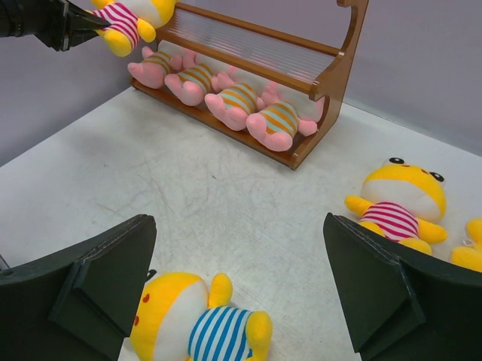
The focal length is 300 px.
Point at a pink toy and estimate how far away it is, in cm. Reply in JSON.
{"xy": [290, 113], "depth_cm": 54.9}
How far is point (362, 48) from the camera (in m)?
0.626
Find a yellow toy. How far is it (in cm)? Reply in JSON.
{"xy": [186, 323], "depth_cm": 34.3}
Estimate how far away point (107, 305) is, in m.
0.098
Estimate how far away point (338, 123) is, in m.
0.651
